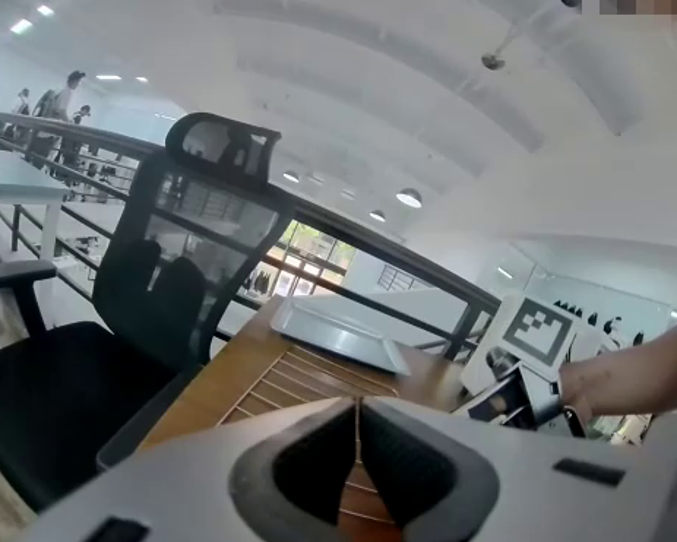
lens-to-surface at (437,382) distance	0.45 m
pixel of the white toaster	no white toaster visible
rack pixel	(301,376)
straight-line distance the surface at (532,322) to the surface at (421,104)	4.13 m
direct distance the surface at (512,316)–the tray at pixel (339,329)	0.42 m
